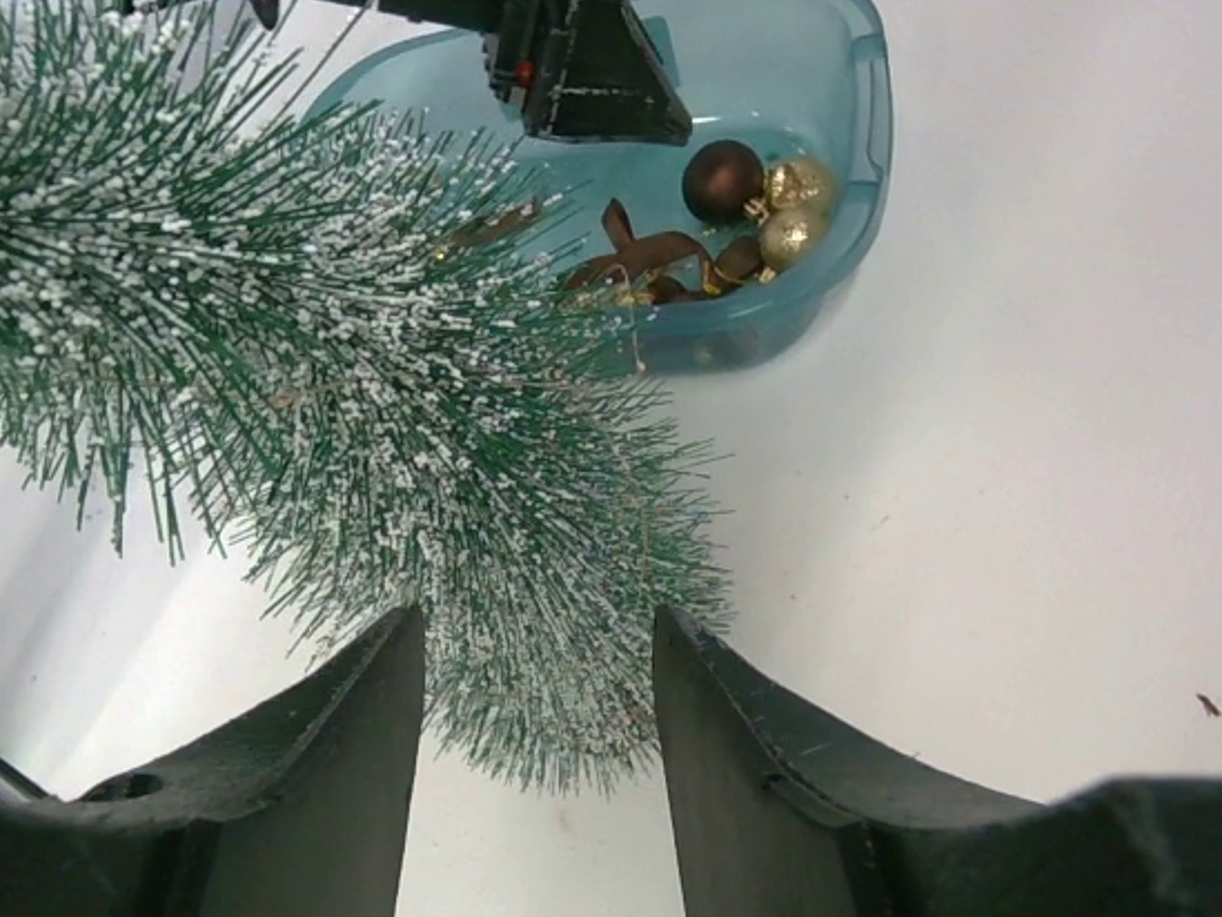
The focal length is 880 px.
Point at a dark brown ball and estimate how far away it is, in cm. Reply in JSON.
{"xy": [722, 176], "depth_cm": 49.5}
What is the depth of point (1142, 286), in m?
0.43
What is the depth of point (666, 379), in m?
0.50
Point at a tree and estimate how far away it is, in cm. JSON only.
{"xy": [306, 323], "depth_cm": 13.2}
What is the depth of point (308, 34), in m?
0.77
